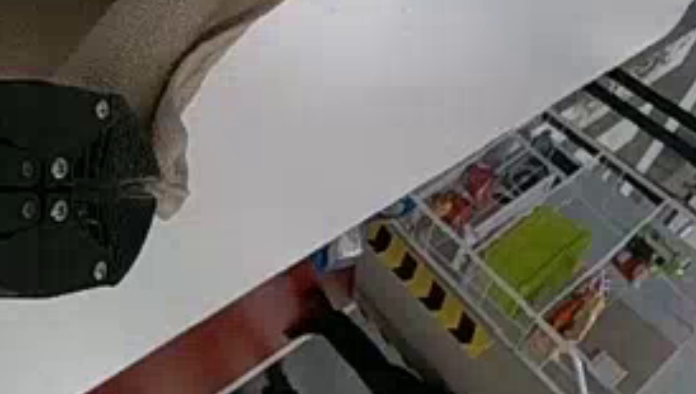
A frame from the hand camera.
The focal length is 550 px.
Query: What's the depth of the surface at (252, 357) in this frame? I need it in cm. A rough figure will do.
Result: 295 centimetres
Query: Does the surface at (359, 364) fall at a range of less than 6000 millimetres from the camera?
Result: yes
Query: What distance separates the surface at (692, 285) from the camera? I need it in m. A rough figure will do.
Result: 2.25 metres
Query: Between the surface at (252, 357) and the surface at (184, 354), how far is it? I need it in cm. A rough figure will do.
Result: 57 centimetres
